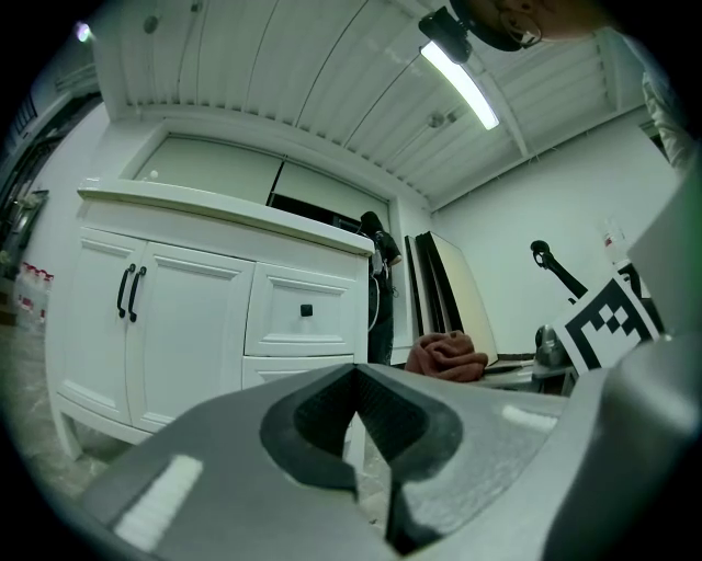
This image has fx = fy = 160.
front-most of pixel [464, 302], pixel [224, 304] = Pixel [224, 304].
lens-to-pixel [438, 256] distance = 1906mm.
closest between pixel [261, 214] and pixel [360, 353] = Pixel [261, 214].
closest between pixel [464, 241] and pixel [351, 350] = Pixel [351, 350].
